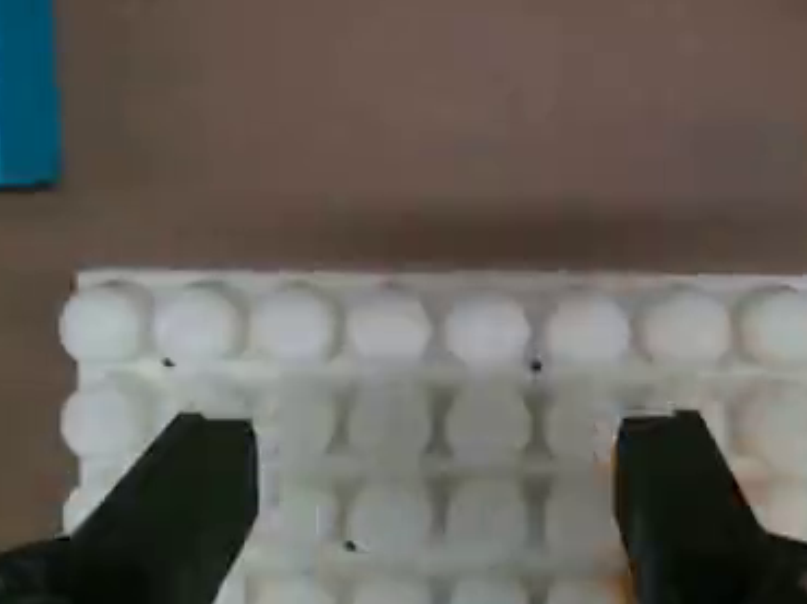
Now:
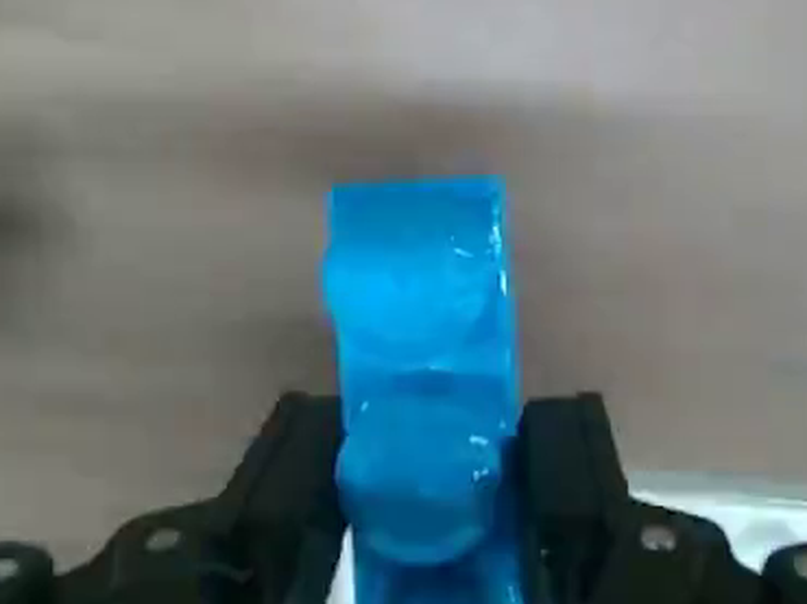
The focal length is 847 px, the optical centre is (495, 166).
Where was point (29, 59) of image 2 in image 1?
out of view
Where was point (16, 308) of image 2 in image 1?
out of view
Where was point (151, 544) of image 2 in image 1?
on the gripper
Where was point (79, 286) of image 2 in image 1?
out of view
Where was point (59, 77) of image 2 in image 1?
out of view
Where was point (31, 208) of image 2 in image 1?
out of view
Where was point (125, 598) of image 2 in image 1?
on the gripper
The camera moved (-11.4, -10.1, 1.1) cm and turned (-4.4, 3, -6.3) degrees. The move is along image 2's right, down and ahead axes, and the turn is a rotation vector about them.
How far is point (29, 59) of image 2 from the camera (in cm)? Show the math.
In image 1: out of view, so can't triangulate
Depth by eye ≈ 27.7 cm
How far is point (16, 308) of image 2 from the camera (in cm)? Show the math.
In image 1: out of view, so can't triangulate
Depth by eye ≈ 28.5 cm
